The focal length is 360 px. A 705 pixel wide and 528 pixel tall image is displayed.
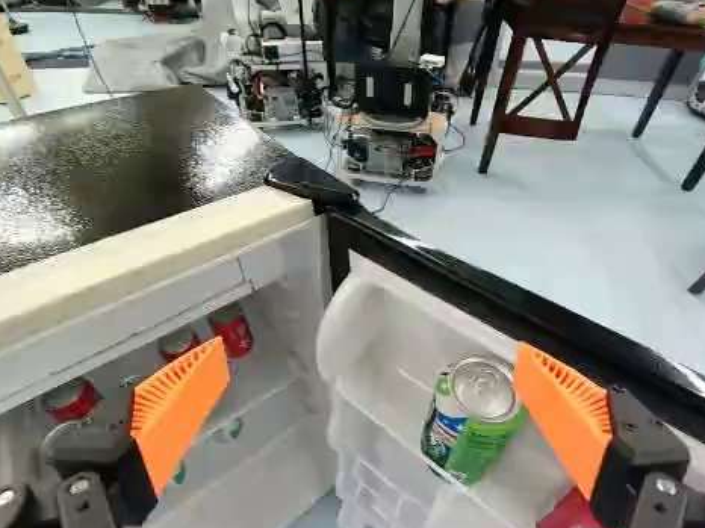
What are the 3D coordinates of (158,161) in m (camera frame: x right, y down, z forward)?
(-0.202, -0.107, 0.392)

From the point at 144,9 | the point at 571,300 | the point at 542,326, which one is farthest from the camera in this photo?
the point at 144,9

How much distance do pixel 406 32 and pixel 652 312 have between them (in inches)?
61.55

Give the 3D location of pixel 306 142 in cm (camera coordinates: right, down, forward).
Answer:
(-28.2, -74.9, 227.9)

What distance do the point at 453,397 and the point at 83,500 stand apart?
0.213 metres

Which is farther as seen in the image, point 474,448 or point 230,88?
point 230,88

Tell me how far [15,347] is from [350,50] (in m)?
2.954

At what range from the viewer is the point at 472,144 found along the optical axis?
228.8 cm

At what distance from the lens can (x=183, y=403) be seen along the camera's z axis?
141 mm

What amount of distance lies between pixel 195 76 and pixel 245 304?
2972 mm

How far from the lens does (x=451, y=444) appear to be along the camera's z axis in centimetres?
26.4

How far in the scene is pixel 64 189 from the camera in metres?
0.352

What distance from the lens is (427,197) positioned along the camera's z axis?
1811 millimetres

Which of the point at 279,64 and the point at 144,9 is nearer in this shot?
the point at 279,64

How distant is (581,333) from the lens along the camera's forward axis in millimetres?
224

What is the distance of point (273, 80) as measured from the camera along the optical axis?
7.284 ft

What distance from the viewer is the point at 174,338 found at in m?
0.571

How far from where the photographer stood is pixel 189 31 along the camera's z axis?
397.1cm

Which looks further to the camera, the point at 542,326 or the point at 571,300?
the point at 571,300

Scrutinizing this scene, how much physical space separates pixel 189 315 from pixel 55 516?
347 mm

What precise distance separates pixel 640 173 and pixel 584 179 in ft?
1.297

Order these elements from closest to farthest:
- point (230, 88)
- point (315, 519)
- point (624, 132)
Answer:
point (315, 519) → point (230, 88) → point (624, 132)

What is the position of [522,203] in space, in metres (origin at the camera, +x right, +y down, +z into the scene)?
(0.852, -0.302, 1.768)
